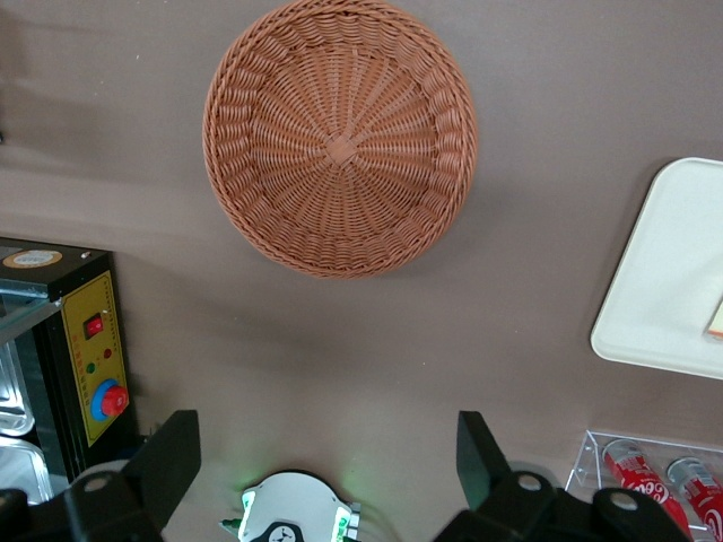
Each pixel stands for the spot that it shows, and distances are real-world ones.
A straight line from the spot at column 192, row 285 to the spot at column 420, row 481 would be 18.4 inches long.
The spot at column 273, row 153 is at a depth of 20.2 inches.
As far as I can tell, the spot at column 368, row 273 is 20.3 inches from the camera.
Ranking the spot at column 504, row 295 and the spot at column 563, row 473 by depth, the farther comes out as the spot at column 563, row 473.
